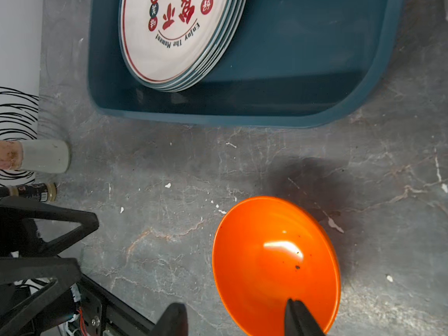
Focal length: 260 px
[request] Turn this picture through a half turn: is the dark teal plastic bin at 303,63 then on the right or left of it?
A: left B: right
[reply] A: left
[request] Which vertical edge of the frame is not the closest one to the dark teal plastic bin at 303,63, right or left?
A: left B: right
[reply] A: left
